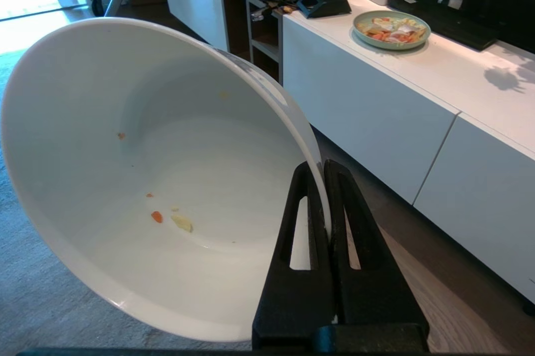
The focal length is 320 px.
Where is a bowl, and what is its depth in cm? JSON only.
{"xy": [365, 18], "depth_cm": 85.0}
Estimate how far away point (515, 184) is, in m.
0.586
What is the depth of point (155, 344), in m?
0.696
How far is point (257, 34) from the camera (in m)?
1.106
